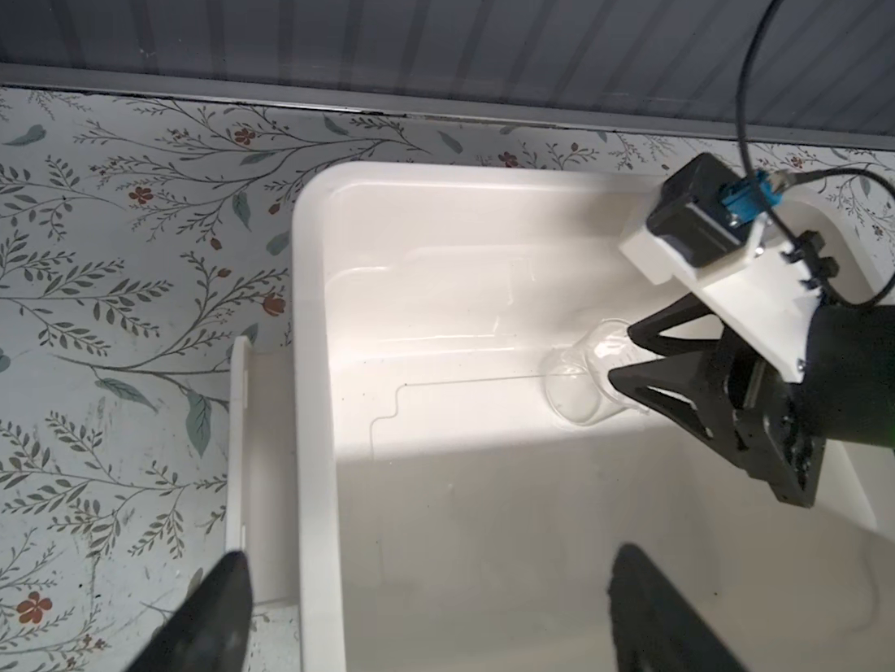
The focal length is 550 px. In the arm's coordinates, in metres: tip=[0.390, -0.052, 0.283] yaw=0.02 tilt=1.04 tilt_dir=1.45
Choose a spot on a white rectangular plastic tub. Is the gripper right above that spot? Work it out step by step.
White rectangular plastic tub: at (469, 508)
Spot straight below the gripper: (319, 622)
Error right in the image ≈ 0.092 m
Error up in the image ≈ 0.059 m
Image right, in the arm's axes = (cos(yaw), sin(yaw)) = (cos(0.02), sin(0.02)) = (1.000, 0.020)
Image up, in the arm's axes = (-sin(yaw), cos(yaw)) = (-0.020, 1.000)
Move = error right × image right + error up × image up = 0.092 × (1.000, 0.020) + 0.059 × (-0.020, 1.000) = (0.091, 0.061) m
New position = tip + move = (0.390, -0.052) + (0.091, 0.061) = (0.481, 0.009) m
Distance to move = √(0.091² + 0.061²) = 0.110 m
Lined up (within 0.02 m)? 0.110 ≥ 0.02, so no
